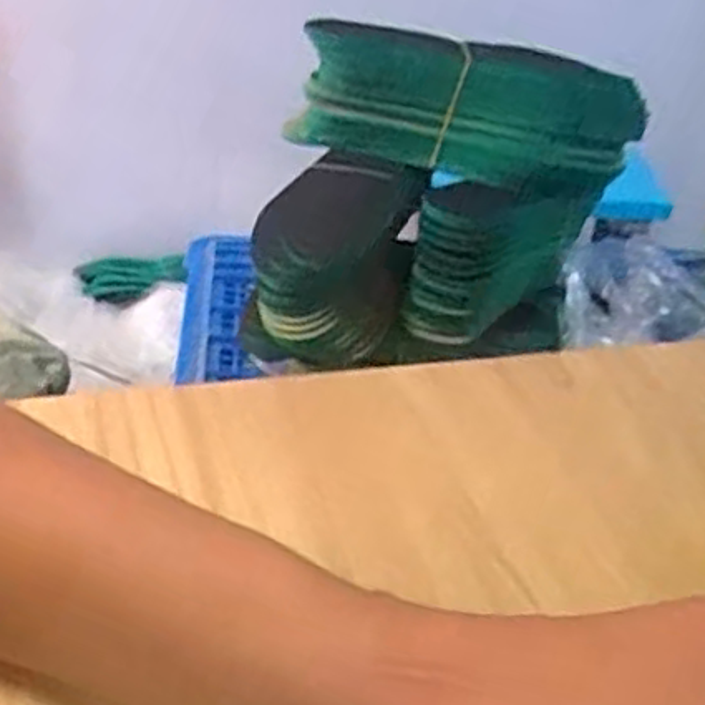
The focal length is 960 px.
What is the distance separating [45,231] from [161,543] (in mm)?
1771

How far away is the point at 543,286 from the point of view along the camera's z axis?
83.5 cm

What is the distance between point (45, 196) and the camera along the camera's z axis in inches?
72.47

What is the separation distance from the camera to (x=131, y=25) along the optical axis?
148.5 centimetres

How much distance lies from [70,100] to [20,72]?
0.106 metres

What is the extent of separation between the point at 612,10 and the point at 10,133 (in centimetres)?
117.5

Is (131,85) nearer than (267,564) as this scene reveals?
No

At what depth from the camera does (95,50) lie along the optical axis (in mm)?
1568

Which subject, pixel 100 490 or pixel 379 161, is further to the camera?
pixel 379 161

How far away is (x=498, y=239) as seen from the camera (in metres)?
0.810

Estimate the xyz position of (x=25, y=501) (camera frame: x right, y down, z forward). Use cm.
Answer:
(-9.0, 4.1, 25.9)

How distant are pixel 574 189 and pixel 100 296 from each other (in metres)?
1.090

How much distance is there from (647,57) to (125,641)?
3.579 ft

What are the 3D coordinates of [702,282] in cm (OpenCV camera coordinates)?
(26.3, -5.3, 74.4)

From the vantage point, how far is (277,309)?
693 millimetres

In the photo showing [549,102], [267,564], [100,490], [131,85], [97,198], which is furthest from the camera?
[97,198]

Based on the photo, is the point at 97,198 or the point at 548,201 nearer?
the point at 548,201

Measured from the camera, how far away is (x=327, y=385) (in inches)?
17.93

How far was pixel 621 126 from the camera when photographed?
73.8 cm

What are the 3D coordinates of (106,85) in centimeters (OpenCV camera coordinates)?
(-42.3, -46.1, 161.4)

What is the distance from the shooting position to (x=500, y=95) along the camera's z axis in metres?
0.742

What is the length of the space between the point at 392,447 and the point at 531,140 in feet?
1.295

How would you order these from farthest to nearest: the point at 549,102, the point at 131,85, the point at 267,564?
1. the point at 131,85
2. the point at 549,102
3. the point at 267,564
